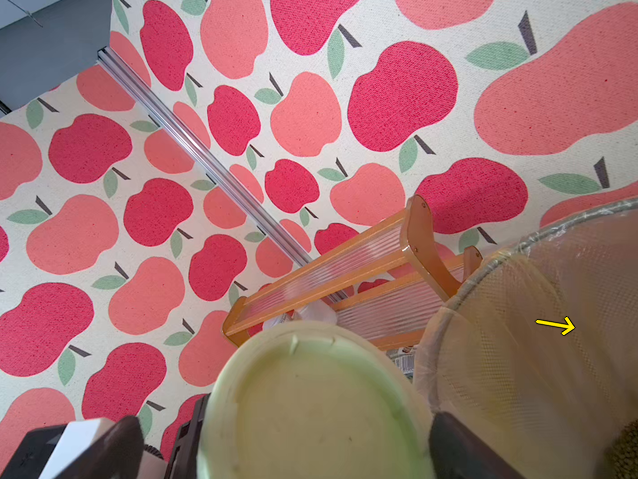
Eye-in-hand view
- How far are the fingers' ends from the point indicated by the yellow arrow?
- About 337 millimetres straight-line.
